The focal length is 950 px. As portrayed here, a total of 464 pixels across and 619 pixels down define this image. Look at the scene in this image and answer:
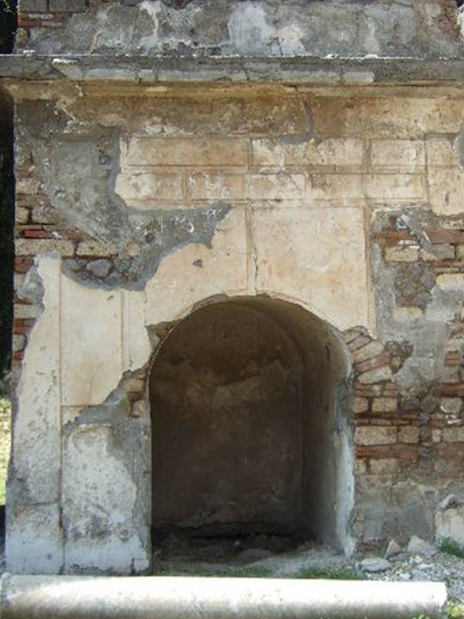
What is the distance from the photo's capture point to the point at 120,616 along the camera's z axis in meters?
5.50

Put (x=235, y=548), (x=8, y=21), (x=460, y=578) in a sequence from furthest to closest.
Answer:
(x=8, y=21) > (x=235, y=548) > (x=460, y=578)

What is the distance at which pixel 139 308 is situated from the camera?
669cm

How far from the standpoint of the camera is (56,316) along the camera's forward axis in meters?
6.66

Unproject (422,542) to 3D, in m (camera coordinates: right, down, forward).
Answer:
(1.35, 1.65, 6.74)

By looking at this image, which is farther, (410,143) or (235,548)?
(235,548)

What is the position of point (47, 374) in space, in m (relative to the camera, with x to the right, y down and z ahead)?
(-1.28, 0.45, 6.63)

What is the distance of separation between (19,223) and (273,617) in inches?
125

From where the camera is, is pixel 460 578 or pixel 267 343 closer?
pixel 460 578

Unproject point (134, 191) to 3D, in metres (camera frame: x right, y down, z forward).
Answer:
(-0.69, -0.84, 6.74)

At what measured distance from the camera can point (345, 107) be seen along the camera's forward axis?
272 inches

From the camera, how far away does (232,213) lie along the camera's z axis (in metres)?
6.79

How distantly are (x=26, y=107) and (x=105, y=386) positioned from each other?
2.07 meters

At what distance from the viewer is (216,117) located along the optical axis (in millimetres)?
6836

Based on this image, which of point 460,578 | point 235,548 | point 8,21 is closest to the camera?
point 460,578

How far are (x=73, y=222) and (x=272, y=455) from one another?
11.5 feet

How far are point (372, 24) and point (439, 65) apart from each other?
0.73 m

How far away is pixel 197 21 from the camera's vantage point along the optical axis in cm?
700

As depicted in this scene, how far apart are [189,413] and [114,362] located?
104 inches

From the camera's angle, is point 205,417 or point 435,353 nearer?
point 435,353

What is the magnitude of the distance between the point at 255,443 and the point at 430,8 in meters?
4.32

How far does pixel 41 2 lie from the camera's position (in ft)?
22.5

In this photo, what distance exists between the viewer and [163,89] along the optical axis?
666cm
